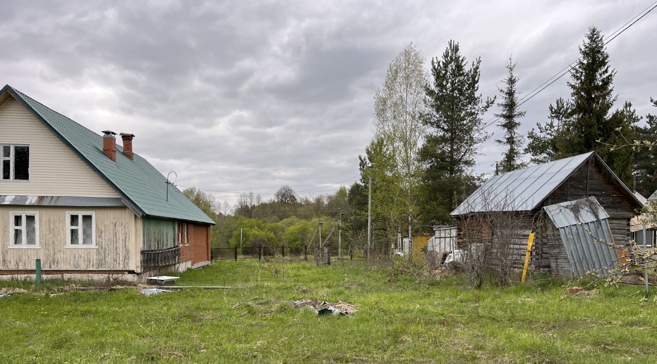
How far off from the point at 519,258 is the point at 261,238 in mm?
30809

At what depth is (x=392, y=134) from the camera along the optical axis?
27.1 meters

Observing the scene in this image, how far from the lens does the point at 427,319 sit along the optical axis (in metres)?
8.88

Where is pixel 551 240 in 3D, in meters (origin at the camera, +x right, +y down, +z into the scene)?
(7.67, 2.02, 15.24)

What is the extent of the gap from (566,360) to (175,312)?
25.3 ft

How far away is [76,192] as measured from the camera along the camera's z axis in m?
15.2

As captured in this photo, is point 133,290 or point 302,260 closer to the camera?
point 133,290

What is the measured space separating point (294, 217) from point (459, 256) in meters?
37.3

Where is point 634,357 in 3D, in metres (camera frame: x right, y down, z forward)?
(4.39, 2.52, 6.37)

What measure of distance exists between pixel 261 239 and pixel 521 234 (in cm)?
3088

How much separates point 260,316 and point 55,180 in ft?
33.4

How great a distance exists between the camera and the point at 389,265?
58.7 ft

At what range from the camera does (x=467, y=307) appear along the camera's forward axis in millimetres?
9953

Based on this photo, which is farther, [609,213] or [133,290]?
[609,213]

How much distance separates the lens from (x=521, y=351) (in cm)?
659

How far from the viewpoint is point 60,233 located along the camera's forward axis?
15.2 m

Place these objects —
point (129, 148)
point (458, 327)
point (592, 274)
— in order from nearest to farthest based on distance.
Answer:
point (592, 274) → point (458, 327) → point (129, 148)

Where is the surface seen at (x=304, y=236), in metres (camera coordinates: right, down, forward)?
(-2.41, 5.47, 44.78)

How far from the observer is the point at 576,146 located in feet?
87.8

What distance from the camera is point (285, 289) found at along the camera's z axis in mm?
13078

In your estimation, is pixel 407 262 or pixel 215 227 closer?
pixel 407 262

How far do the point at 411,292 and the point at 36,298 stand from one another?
10.2 meters

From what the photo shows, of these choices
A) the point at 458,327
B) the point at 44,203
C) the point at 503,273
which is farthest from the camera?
the point at 44,203
